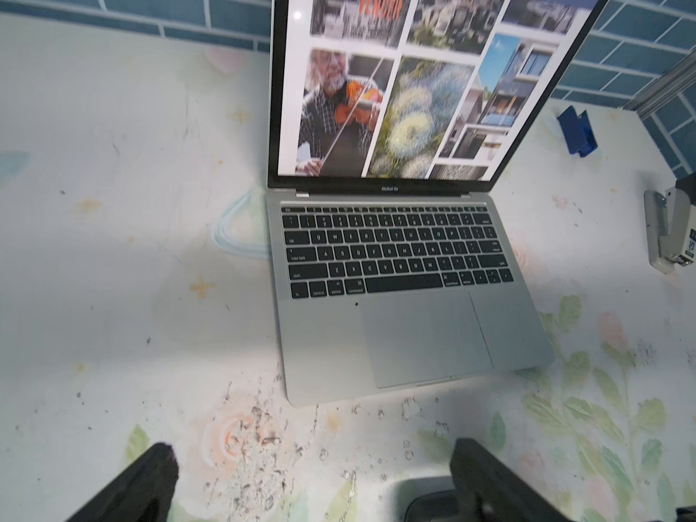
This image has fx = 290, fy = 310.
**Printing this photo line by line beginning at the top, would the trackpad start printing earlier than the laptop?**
no

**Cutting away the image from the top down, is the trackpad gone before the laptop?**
no

